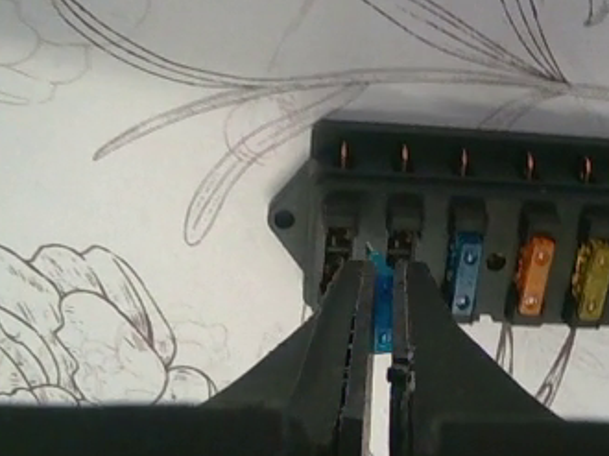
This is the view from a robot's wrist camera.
the surface at (x=37, y=104) distance from the surface at (x=251, y=150): 5.5 cm
Euclidean the surface at (x=469, y=30)–the surface at (x=69, y=259): 12.6 cm
the surface at (x=338, y=124) depth: 18.8 cm
the surface at (x=69, y=259) range from camera: 21.2 cm
the surface at (x=277, y=294) depth: 21.4 cm
